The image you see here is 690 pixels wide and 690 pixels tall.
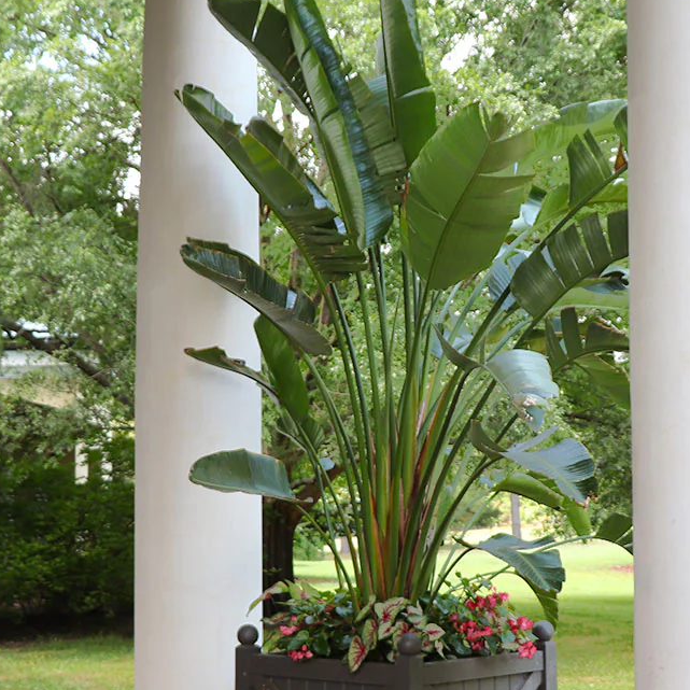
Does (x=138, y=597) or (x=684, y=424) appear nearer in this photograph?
(x=684, y=424)

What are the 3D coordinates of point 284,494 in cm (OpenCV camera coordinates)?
(-28, 71, 624)

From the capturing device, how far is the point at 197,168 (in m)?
7.01

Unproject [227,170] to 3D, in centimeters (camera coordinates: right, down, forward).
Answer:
(-62, -93, 705)

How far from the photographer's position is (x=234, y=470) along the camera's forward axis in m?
6.15

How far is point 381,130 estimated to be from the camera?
606 centimetres

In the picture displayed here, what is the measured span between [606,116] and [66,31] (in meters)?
10.6

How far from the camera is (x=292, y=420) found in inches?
263

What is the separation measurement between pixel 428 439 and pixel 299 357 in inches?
53.9

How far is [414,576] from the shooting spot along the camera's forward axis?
6155mm

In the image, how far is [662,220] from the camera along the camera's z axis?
4288 millimetres

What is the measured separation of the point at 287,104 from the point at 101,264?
8.75 ft

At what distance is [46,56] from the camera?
604 inches

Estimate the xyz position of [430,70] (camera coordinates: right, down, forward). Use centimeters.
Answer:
(88, -284, 1357)

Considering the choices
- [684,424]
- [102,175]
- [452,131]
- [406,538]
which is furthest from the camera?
[102,175]

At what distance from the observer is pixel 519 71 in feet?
48.5

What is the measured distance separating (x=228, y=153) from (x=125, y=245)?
944cm

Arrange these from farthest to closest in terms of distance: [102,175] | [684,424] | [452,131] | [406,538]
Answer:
[102,175]
[406,538]
[452,131]
[684,424]

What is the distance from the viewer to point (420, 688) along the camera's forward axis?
18.2ft

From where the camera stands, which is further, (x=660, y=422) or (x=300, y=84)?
(x=300, y=84)

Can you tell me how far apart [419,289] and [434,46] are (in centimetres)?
752

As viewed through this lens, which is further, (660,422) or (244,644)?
(244,644)

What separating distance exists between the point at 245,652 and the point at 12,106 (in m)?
10.3
